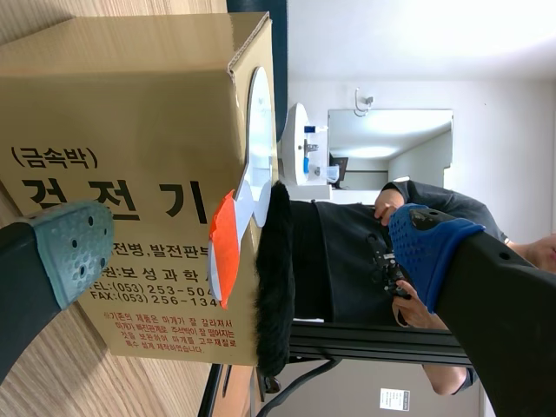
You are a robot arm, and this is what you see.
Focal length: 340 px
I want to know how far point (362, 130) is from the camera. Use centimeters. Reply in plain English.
Point (362, 130) sits 284.2cm from the camera.

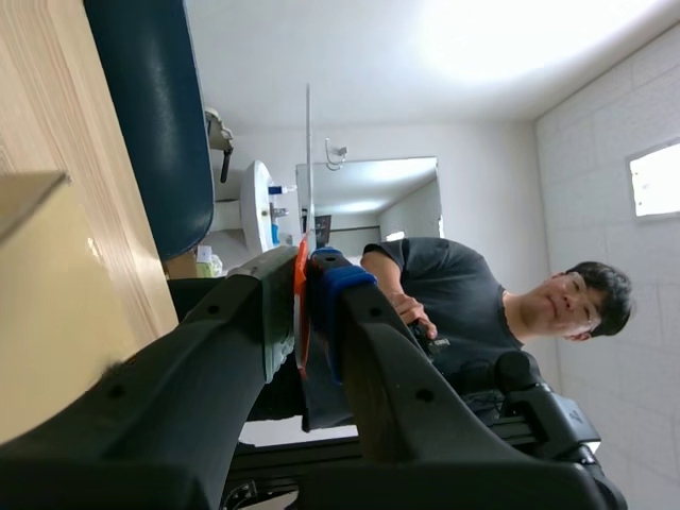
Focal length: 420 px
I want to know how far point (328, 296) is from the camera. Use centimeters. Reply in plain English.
Point (328, 296) sits 9.5cm from the camera.

